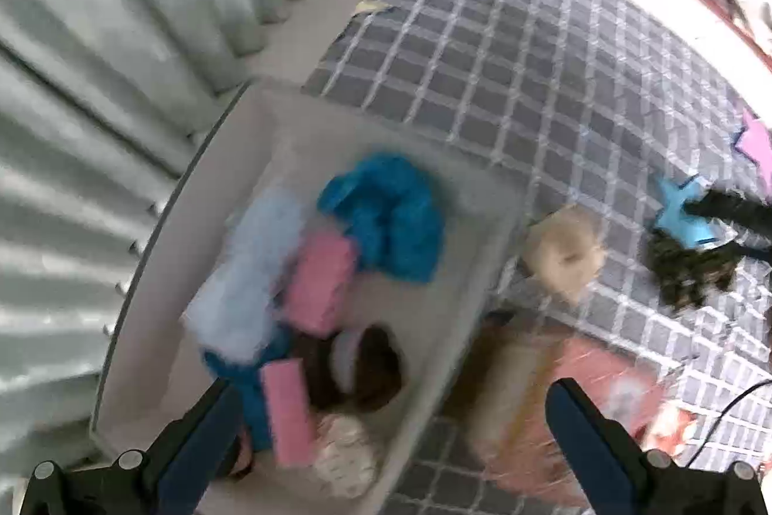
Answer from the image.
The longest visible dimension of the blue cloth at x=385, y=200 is 4 inches.
